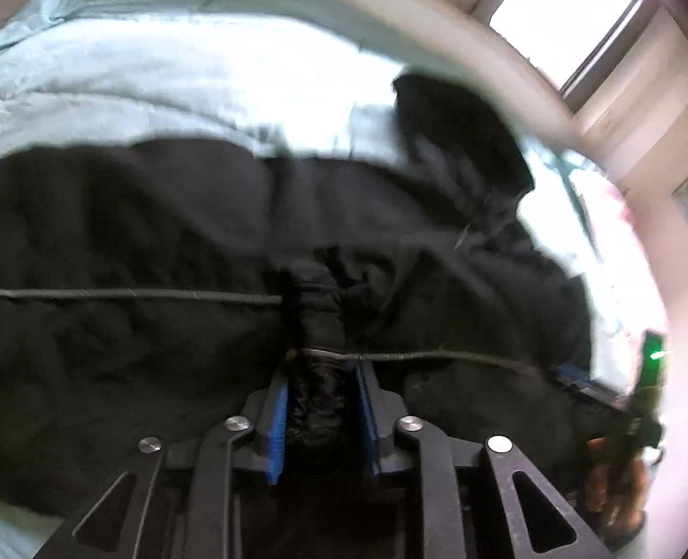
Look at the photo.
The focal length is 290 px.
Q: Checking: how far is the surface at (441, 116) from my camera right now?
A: roughly 0.307 m
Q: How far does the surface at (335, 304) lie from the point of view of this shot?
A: roughly 0.144 m
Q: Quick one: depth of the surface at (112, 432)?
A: roughly 0.088 m
